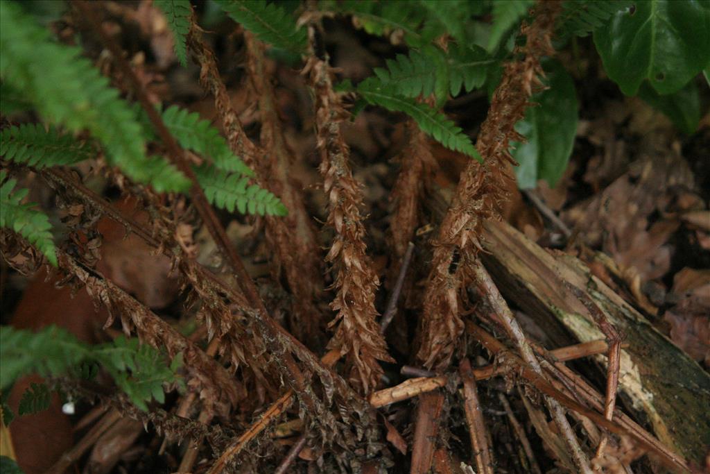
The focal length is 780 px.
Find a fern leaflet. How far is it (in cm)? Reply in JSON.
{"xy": [437, 71], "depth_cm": 36.1}
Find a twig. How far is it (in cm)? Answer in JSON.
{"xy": [478, 375], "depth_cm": 44.4}
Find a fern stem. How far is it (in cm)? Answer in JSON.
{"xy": [345, 239], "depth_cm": 38.6}
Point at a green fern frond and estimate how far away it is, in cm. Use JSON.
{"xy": [419, 116], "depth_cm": 35.8}
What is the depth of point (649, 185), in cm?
60.4
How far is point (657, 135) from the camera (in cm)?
62.3
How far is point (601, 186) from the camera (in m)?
0.612
